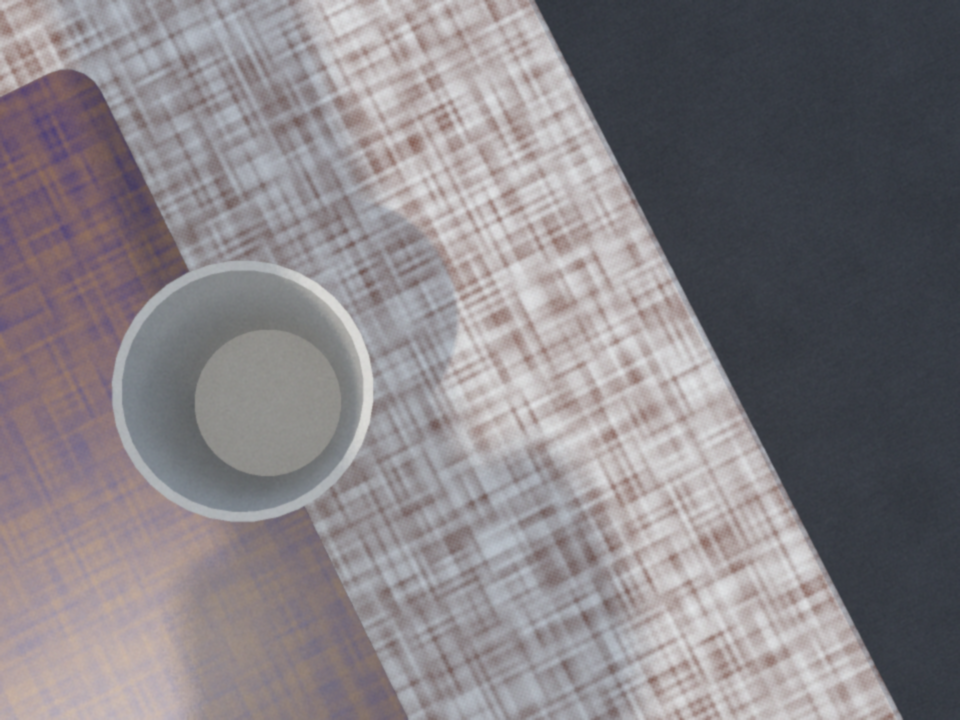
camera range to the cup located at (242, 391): 79 cm
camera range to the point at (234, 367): 79 cm
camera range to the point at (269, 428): 79 cm
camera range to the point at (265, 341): 79 cm
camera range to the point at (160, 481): 70 cm
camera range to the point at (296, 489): 73 cm
